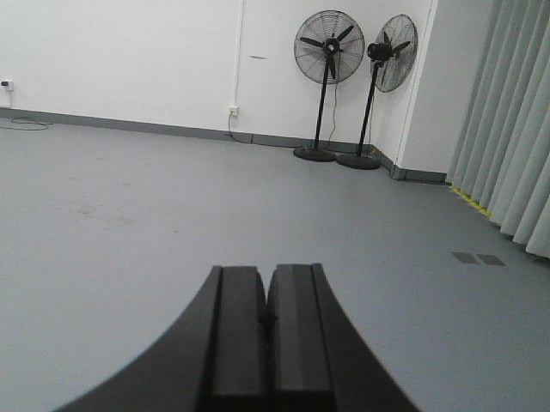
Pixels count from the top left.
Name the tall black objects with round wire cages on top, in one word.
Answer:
Fans
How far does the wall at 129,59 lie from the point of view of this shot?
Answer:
3.77 m.
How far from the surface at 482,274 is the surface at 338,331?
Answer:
2.27 m.
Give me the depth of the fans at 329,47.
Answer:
3.54 m.
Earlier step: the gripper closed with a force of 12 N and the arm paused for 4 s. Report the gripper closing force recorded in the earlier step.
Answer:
12 N
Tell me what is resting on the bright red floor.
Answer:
The floor is actually grey, and two black pedestal fans are standing on it.
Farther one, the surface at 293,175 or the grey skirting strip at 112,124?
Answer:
The grey skirting strip at 112,124.
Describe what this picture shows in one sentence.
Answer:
A mostly empty room with a grey floor and white walls has two black pedestal fans in the far corner, pale vertical folds on the right, and dark gripper fingers in the foreground.
